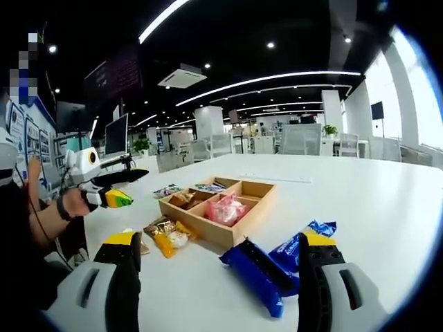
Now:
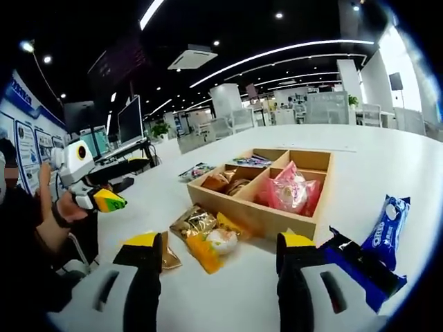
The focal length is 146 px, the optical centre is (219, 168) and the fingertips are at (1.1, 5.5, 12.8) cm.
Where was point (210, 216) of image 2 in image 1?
[171, 223]
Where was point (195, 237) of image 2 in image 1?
[160, 235]
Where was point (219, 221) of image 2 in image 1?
[176, 226]
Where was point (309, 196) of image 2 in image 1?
[239, 215]
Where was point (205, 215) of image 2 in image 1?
[169, 222]
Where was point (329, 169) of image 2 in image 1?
[266, 198]
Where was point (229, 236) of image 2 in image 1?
[182, 236]
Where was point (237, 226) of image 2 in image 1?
[188, 230]
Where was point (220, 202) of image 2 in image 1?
[179, 214]
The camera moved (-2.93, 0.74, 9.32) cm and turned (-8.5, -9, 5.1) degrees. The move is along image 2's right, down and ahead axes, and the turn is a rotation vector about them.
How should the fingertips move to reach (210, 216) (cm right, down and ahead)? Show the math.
Same point in image 1: (171, 223)
Lens distortion: too large to triangulate
Depth ≈ 19.5 cm
Right of the camera ≈ -1.3 cm
Down from the camera ≈ 6.7 cm
Offset = (right, down, depth) - fingertips = (-1.3, 6.7, 19.5) - (1.1, 5.5, 12.8) = (-2.4, 1.2, 6.7) cm
Between the fingers? no
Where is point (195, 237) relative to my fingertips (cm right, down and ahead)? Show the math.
Same point in image 1: (160, 235)
Lens distortion: too large to triangulate
Depth ≈ 15.9 cm
Right of the camera ≈ -2.9 cm
Down from the camera ≈ 8.2 cm
Offset = (right, down, depth) - fingertips = (-2.9, 8.2, 15.9) - (1.1, 5.5, 12.8) = (-4.0, 2.7, 3.1) cm
Between the fingers? no
